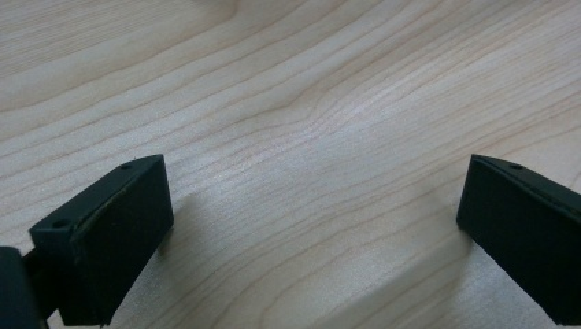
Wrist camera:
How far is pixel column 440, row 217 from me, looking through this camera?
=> I'd estimate 12.4 cm.
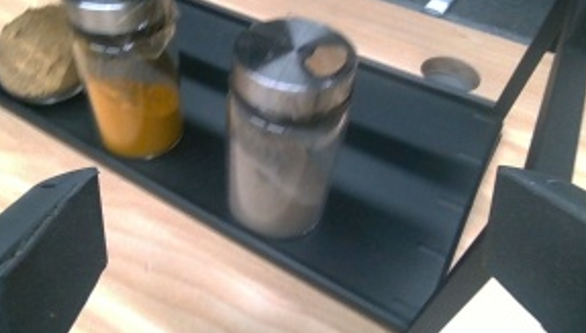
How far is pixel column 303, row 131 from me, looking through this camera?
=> I'd estimate 17.9 cm.
